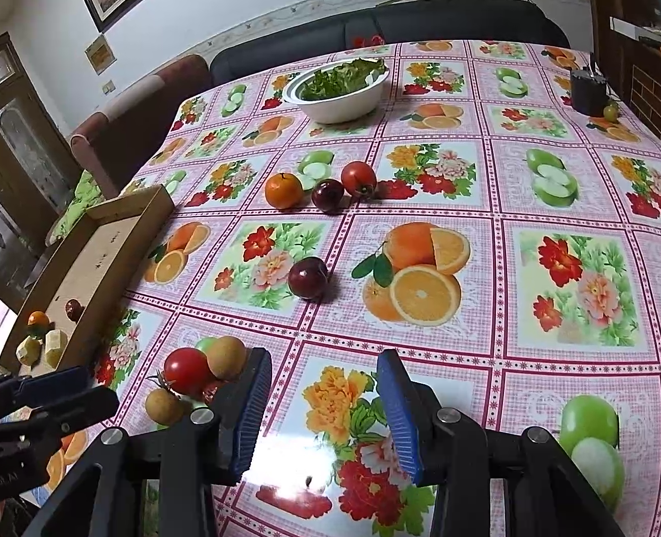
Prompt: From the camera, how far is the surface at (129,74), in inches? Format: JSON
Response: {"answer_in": 66.5}

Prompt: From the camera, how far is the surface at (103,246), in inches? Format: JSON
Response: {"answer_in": 14.4}

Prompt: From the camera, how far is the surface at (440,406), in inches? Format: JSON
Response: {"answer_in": 3.3}

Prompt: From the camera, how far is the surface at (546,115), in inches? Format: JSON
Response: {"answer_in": 11.7}

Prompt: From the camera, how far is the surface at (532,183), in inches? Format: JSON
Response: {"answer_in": 9.1}

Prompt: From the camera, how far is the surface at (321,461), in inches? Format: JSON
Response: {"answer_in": 5.6}

